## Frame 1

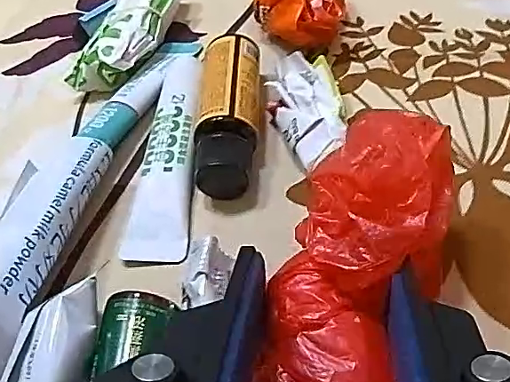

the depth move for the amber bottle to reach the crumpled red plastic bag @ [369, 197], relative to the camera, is closer
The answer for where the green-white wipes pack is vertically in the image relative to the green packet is up.
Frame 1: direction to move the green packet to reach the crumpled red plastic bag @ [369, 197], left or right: right
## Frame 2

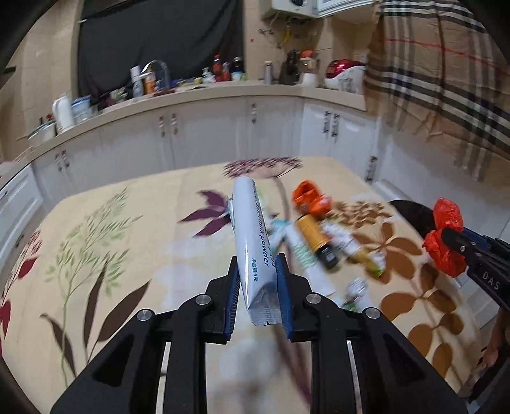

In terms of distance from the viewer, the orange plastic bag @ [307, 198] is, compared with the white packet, farther.
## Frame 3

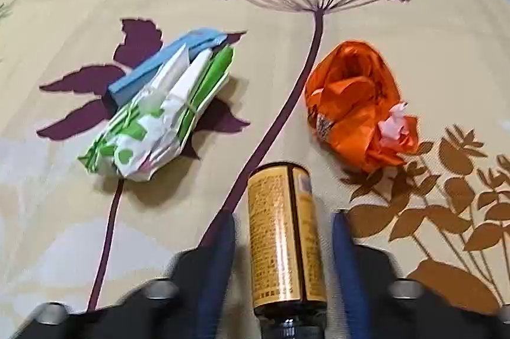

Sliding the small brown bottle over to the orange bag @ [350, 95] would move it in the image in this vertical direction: up.
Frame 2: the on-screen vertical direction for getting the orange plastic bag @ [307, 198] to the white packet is down
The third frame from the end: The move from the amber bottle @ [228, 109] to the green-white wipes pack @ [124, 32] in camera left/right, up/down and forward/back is 2.2 inches left, 1.4 inches up and 1.6 inches forward.
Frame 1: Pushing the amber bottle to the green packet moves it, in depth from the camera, closer
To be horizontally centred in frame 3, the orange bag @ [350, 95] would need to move left.
